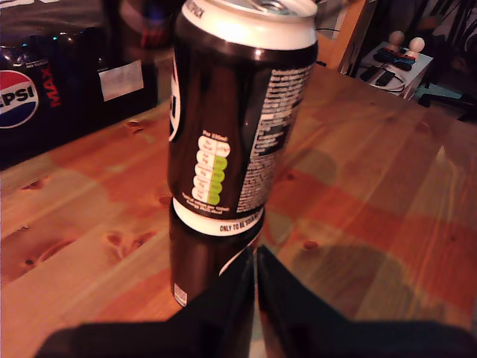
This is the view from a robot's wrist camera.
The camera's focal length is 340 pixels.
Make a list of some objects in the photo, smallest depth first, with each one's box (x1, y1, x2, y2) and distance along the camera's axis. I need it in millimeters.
1. black soda can: [168, 0, 318, 225], 128 mm
2. black soda can: [169, 204, 265, 307], 216 mm
3. black Pepsi multipack: [0, 0, 158, 170], 361 mm

